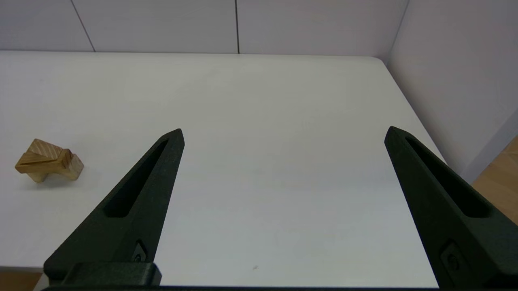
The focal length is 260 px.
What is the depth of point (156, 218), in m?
0.090
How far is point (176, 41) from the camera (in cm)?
65.6
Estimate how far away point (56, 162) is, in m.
0.374
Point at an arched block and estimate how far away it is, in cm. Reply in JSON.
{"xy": [39, 176], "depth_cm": 38.5}
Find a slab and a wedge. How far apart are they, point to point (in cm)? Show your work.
Slab: pixel (61, 161), depth: about 37.6 cm
Wedge: pixel (41, 148), depth: about 38.1 cm
Offset across the image: about 3.8 cm
Depth offset = 38.1 - 37.6 = 0.5 cm
Distance = sqrt(offset across the image^2 + depth offset^2) = sqrt(3.8^2 + 0.5^2) = 3.8 cm
